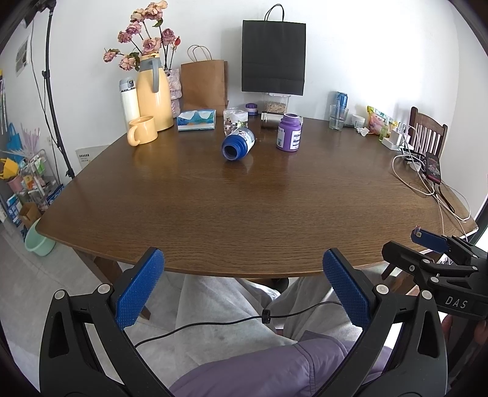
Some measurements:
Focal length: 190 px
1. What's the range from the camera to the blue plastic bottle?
41.4 cm
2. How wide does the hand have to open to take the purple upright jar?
6.4 cm
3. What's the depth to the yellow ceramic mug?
52.1 cm
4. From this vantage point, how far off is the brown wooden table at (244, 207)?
32.4 cm
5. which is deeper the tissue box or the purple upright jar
The tissue box
